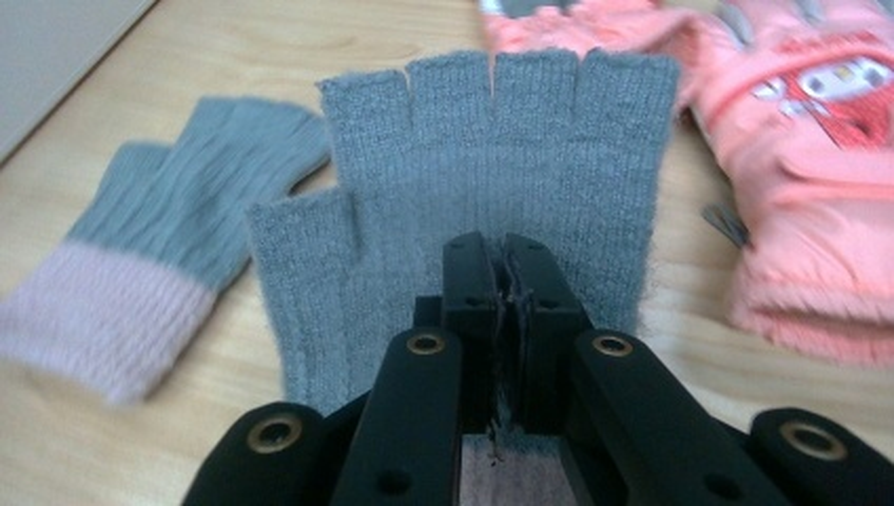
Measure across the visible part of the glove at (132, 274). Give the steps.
Physical size: about 15.2 cm
Endpoints: (57, 372), (265, 102)
Size in pixels = sqrt((265 - 57)^2 + (372 - 102)^2) = 341 px
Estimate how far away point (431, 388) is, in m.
0.06
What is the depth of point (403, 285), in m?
0.12
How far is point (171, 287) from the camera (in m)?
0.18
